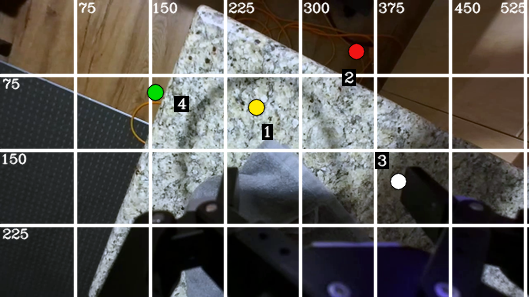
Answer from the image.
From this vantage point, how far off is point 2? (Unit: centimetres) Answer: 127.5 centimeters
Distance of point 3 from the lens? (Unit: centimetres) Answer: 46.5 centimeters
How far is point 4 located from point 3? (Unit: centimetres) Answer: 108.0 centimeters
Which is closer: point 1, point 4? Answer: Point 1
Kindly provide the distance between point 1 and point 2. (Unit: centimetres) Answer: 99.3 centimeters
